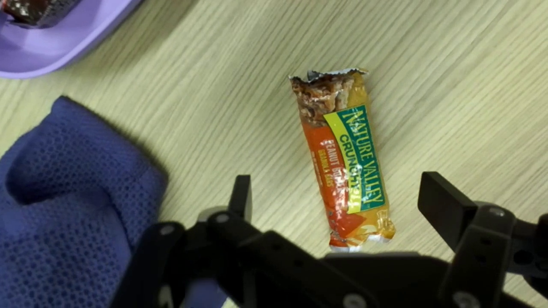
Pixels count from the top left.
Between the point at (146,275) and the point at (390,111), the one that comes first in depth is the point at (146,275).
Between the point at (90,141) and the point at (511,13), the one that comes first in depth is the point at (511,13).
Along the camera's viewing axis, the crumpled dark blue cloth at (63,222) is 0.199 metres out.
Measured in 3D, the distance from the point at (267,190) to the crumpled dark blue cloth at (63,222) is 0.133 metres.
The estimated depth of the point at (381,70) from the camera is 0.206 metres.
